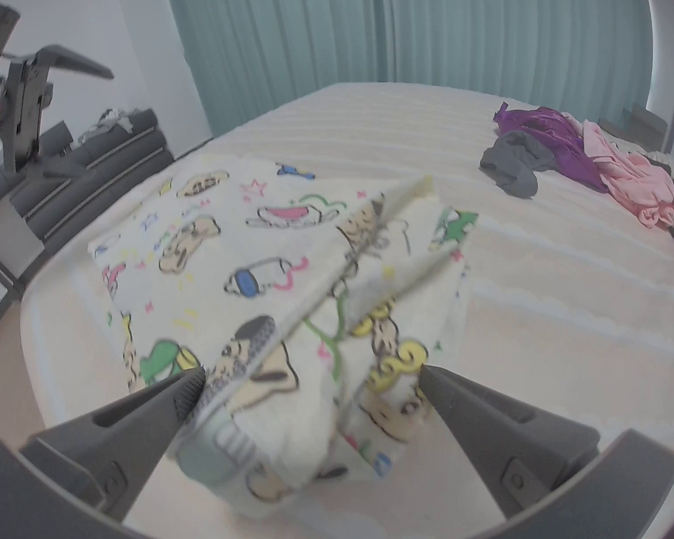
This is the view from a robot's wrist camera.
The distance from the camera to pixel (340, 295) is 11.1 cm.
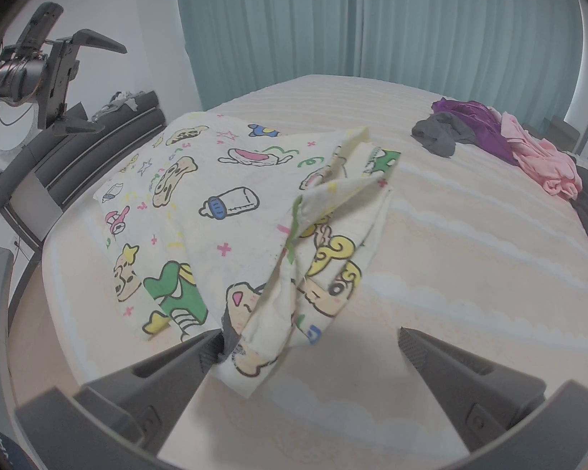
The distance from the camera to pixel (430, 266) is 10.6 cm.
